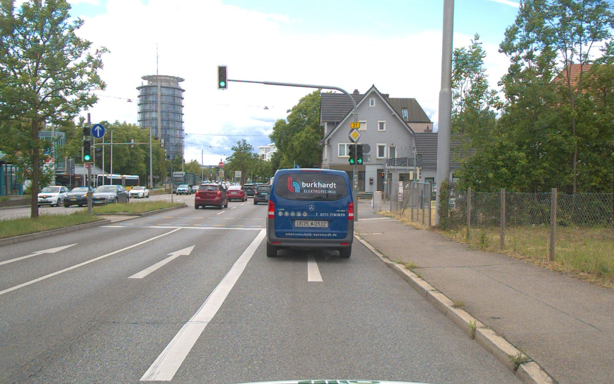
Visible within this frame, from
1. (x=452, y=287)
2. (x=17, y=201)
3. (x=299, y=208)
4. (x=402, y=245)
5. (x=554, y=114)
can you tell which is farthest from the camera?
(x=17, y=201)

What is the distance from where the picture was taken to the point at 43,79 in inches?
677

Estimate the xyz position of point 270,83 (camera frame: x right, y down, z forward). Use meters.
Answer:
(-1.79, -4.35, 22.36)

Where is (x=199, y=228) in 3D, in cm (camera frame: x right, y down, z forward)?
(-405, 135, 1853)

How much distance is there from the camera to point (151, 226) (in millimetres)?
18770

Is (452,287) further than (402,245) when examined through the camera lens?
No

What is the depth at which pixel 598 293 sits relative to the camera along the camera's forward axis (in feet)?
22.2

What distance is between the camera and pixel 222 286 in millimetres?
7919

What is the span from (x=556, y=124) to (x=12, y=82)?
1604 cm

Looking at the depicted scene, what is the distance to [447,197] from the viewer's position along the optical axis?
51.6 feet

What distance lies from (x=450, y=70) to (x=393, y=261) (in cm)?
795

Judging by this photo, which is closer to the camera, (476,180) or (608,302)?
(608,302)

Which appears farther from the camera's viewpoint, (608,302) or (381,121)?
(381,121)

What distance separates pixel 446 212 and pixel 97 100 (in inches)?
509

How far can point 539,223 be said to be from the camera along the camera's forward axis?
15650mm

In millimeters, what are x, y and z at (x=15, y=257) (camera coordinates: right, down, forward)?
(-6298, 1383, 10968)

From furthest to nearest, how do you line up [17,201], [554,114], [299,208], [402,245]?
[17,201], [554,114], [402,245], [299,208]

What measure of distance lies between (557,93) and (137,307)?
13.4 meters

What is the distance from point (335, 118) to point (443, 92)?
45.2m

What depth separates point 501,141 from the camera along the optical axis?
620 inches

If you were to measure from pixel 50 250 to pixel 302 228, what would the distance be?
20.3ft

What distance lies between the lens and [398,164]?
58518 mm

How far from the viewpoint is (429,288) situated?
24.8 feet
